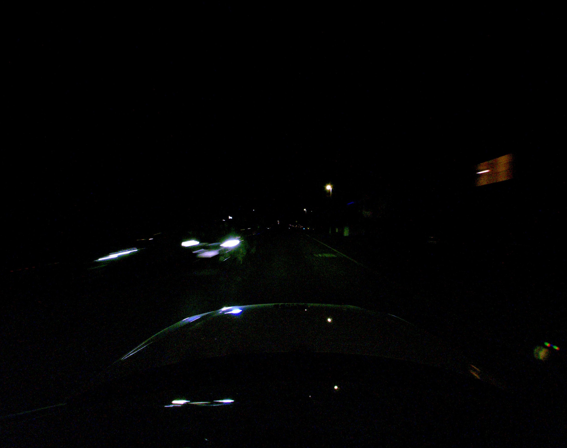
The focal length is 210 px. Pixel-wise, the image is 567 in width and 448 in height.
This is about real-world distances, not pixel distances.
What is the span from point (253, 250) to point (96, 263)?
650cm

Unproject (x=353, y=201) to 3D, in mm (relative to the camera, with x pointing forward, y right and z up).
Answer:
(28774, 8916, 2819)

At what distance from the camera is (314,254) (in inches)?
404

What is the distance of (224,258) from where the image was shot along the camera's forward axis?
767cm

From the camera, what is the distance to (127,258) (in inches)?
240

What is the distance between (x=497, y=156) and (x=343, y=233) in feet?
56.0

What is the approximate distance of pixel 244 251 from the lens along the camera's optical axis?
837 centimetres

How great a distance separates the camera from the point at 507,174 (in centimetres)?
952

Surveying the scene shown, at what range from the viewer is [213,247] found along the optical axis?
756cm

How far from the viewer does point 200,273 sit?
662 cm

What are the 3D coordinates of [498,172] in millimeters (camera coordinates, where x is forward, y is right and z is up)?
(9889, 9838, 2333)

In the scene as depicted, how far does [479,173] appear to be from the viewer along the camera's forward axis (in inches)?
493

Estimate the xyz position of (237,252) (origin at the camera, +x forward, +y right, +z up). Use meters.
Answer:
(7.72, -1.82, -1.06)

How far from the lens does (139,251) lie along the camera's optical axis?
6585mm

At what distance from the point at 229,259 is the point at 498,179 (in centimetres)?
1260
